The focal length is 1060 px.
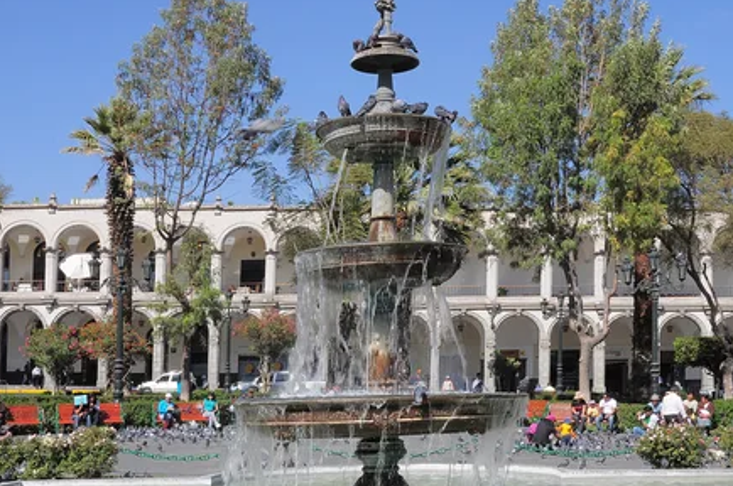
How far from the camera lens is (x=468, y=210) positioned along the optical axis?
28758 mm

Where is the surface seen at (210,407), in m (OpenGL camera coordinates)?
(-3.38, -3.56, -22.74)

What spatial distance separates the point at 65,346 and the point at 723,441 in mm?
24308

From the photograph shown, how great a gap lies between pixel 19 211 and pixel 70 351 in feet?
39.6

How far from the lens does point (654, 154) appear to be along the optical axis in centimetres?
2469

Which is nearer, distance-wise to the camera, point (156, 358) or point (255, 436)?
point (255, 436)

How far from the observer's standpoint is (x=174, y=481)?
1320cm

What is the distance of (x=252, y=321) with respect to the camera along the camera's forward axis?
3724 centimetres

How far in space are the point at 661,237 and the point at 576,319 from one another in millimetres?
4140

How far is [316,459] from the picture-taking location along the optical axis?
690 inches

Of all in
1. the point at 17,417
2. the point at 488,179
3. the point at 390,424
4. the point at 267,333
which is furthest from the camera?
the point at 267,333

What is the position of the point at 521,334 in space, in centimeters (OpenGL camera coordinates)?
(665, -397, -4554)

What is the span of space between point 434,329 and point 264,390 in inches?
766

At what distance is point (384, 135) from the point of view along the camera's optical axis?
33.3 feet

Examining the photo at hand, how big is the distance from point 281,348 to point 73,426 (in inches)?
651

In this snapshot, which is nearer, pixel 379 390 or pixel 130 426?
pixel 379 390

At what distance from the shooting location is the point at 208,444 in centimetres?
1917

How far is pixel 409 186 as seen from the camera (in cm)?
2737

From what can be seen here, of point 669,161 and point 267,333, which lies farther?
point 267,333

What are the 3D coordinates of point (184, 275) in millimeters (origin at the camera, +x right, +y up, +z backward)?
(-5779, -1048, -33523)

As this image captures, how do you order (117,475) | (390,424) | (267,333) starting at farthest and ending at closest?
(267,333) > (117,475) > (390,424)

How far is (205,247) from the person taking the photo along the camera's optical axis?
34.0m

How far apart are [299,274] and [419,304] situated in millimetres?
31944
